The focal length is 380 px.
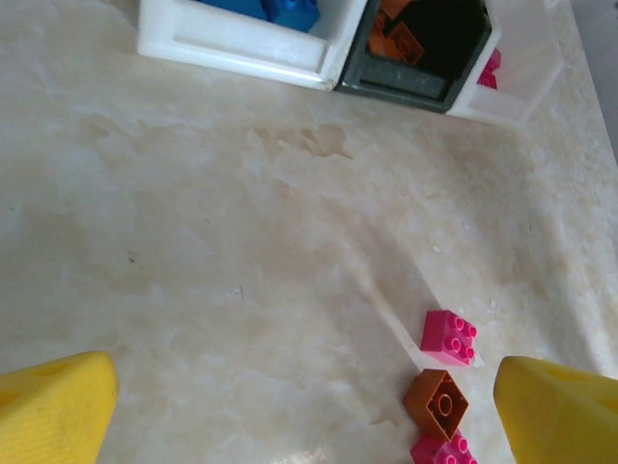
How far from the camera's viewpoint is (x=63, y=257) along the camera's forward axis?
170 mm

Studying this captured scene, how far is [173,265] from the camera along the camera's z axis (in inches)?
7.71

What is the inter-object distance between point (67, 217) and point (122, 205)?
25 mm

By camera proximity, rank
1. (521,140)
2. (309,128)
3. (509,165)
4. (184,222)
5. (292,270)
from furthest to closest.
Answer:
1. (521,140)
2. (509,165)
3. (309,128)
4. (292,270)
5. (184,222)

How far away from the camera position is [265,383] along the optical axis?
208mm

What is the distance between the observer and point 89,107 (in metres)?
0.190

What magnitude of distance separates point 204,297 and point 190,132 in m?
0.094

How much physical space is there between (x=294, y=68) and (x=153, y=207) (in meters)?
0.116

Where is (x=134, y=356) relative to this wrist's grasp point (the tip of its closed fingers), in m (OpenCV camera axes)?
(-0.079, 0.022, 0.083)

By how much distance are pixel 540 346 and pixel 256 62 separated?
0.362m

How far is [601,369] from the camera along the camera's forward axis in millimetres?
419

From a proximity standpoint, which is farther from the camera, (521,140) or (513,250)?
(521,140)

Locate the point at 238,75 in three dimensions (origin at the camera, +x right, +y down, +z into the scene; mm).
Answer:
(-41, -103, 244)

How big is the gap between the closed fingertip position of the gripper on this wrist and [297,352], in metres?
0.134

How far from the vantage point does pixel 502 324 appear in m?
0.339

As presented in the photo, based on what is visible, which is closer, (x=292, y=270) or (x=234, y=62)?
(x=234, y=62)

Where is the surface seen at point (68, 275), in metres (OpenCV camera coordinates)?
(-0.106, 0.018, 0.170)

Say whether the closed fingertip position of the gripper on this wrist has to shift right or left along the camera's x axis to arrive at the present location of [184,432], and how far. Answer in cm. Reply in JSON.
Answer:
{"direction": "left", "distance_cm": 5.7}

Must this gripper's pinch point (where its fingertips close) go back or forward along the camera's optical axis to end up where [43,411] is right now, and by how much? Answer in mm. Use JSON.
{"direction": "back", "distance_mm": 24}

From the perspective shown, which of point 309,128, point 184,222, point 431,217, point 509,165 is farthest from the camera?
point 509,165

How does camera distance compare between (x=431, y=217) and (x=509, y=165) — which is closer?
(x=431, y=217)

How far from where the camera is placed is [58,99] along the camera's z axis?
18.3 cm

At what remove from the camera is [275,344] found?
21.7cm

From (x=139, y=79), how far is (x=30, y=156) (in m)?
0.070

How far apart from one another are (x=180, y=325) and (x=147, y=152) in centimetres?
9.2

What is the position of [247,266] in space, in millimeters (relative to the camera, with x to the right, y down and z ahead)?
(-31, 18, 218)

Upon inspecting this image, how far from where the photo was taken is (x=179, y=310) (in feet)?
0.631
